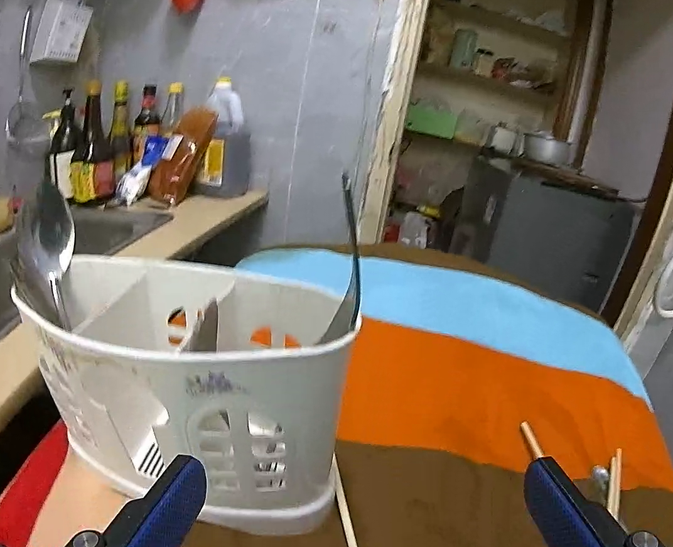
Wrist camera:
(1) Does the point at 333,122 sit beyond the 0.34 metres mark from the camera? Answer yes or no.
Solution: Yes
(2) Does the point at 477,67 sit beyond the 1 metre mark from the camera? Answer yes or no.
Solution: Yes
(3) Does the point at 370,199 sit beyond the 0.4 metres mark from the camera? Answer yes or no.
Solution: Yes
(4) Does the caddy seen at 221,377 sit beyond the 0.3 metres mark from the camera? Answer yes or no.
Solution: No
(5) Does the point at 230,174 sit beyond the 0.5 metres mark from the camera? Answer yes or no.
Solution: Yes
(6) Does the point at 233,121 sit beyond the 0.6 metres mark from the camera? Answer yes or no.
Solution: Yes
